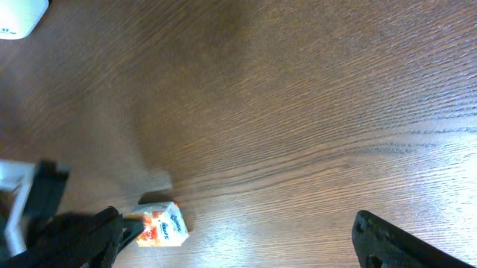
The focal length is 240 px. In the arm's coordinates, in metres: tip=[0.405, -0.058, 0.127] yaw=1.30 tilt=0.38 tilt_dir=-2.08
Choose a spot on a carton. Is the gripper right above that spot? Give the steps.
Carton: pixel (159, 224)
Spot straight below the gripper: (293, 125)
Offset right in the picture ~ -0.143 m
Offset up in the picture ~ -0.134 m
Picture right, in the arm's axes = (cos(yaw), sin(yaw)) = (cos(1.30), sin(1.30)) = (0.267, 0.964)
Picture up, in the arm's axes = (-sin(yaw), cos(yaw)) = (-0.964, 0.267)
Move = offset right * picture right + offset up * picture up = -0.143 * (0.267, 0.964) + (-0.134) * (-0.964, 0.267) = (0.091, -0.174) m
Target = tip + move = (0.405, -0.058) + (0.091, -0.174) = (0.496, -0.232) m
Distance to move = sqrt(0.091**2 + (-0.174)**2) = 0.196 m
Lined up (within 0.02 m)? 0.196 >= 0.02, so no
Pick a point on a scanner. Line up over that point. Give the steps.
Scanner: pixel (18, 17)
Spot straight below the gripper: (293, 125)
Offset right in the picture ~ -0.301 m
Offset up in the picture ~ 0.096 m
Picture right, in the arm's axes = (cos(yaw), sin(yaw)) = (cos(1.30), sin(1.30)) = (0.267, 0.964)
Picture up, in the arm's axes = (-sin(yaw), cos(yaw)) = (-0.964, 0.267)
Move = offset right * picture right + offset up * picture up = -0.301 * (0.267, 0.964) + 0.096 * (-0.964, 0.267) = (-0.173, -0.265) m
Target = tip + move = (0.405, -0.058) + (-0.173, -0.265) = (0.232, -0.323) m
Distance to move = sqrt((-0.173)**2 + (-0.265)**2) = 0.316 m
Lined up before the move (within 0.02 m)? 0.316 >= 0.02, so no
